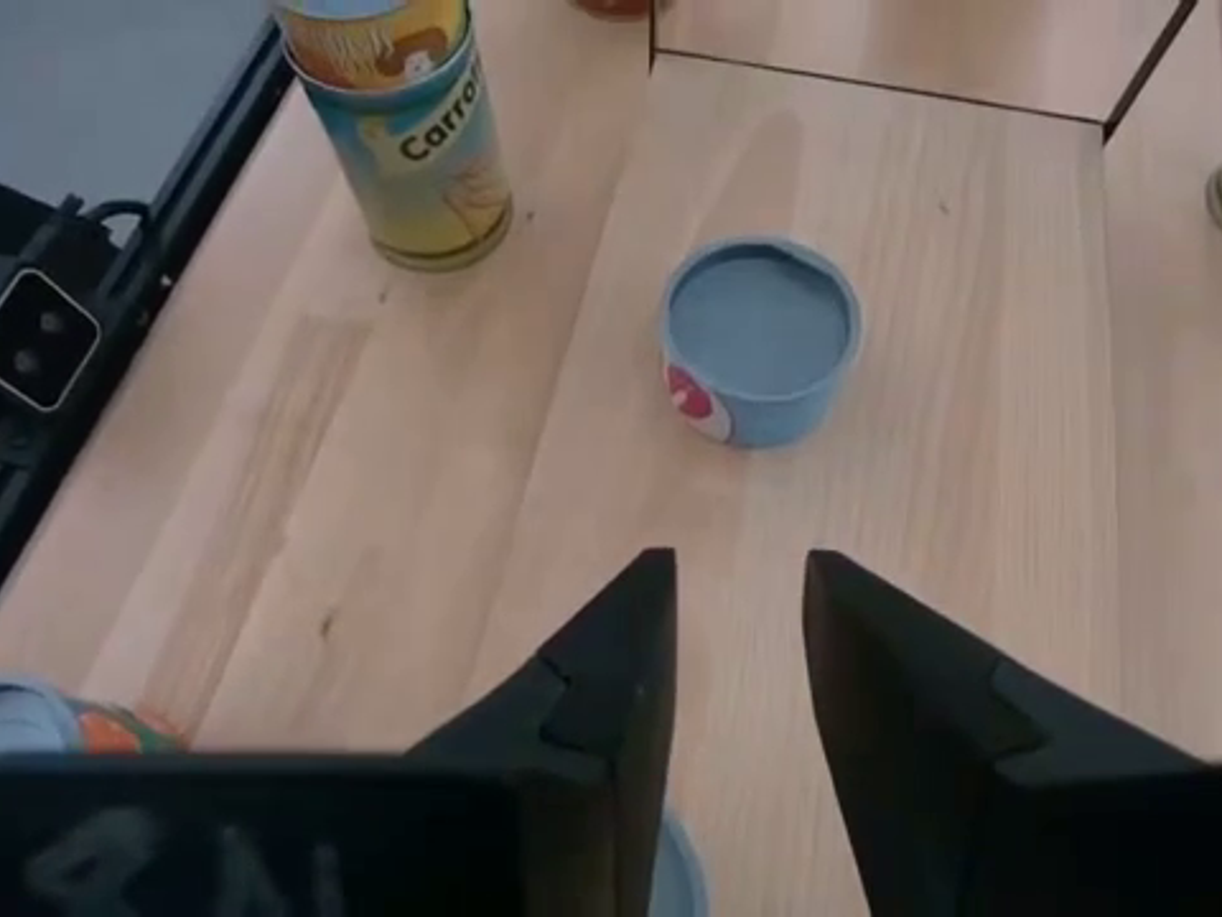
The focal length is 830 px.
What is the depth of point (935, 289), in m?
0.315
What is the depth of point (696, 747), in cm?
24.1
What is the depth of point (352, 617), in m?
0.300
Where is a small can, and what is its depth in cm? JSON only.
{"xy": [367, 42], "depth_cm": 26.5}
